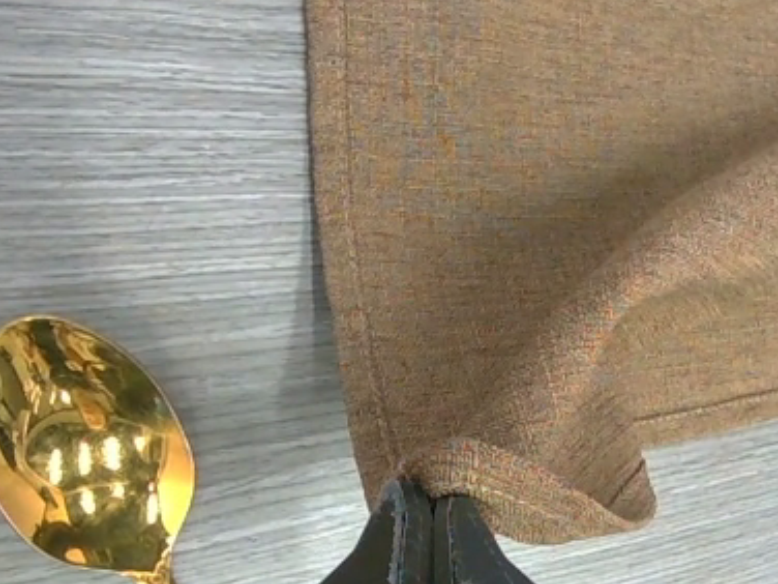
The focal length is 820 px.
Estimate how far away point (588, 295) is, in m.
0.220
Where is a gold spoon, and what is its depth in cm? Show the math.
Location: (81, 446)
Edges: (53, 555), (157, 389)
Span in the image = √((157 - 53)² + (555 - 389)²) = 196 px
Real span ≈ 4.2 cm
Distance = focal length · real span / span in the image = 820 · 4.2 / 196 = 17.6 cm
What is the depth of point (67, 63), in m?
0.187
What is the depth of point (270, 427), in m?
0.212
